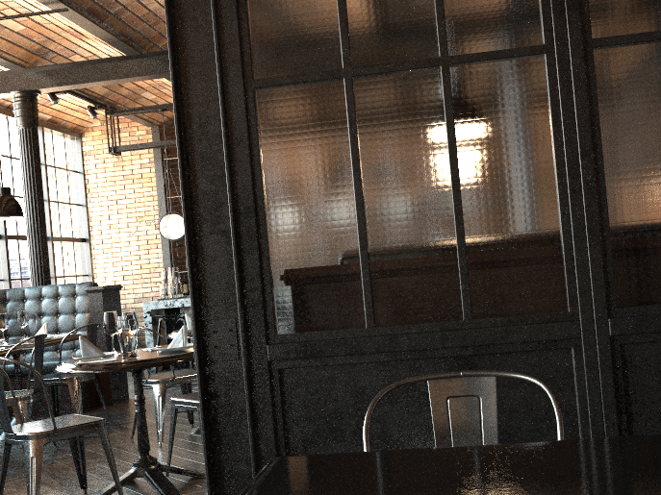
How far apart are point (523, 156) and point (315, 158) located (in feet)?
2.18

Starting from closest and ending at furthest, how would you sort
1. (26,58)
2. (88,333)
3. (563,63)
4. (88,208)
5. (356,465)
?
(356,465) < (563,63) < (88,333) < (26,58) < (88,208)

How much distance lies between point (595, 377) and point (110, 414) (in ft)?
19.1

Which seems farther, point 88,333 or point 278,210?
point 88,333

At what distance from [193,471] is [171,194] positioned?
8762mm

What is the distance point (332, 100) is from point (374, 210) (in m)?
0.39

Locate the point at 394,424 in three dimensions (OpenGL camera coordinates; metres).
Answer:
(0.21, -0.57, -2.73)

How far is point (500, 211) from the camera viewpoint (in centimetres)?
269

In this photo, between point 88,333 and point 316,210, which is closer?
point 316,210

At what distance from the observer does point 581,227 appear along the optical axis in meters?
2.63

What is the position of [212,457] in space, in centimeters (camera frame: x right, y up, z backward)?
(-39, -70, -281)

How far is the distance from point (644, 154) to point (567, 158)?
0.77 feet

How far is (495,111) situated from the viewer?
2.69 metres

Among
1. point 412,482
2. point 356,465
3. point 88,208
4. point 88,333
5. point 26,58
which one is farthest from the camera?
point 88,208

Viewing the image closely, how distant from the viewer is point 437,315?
2.71 m

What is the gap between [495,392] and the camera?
2118mm

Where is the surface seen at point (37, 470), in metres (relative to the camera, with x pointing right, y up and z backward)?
(-1.44, -1.09, -4.17)

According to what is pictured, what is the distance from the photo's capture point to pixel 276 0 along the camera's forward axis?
280cm

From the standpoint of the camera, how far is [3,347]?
262 inches

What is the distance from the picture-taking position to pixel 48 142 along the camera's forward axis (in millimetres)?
12163

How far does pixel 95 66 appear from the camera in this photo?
890 centimetres

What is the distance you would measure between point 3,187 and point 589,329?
5694mm

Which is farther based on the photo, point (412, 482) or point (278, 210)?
point (278, 210)
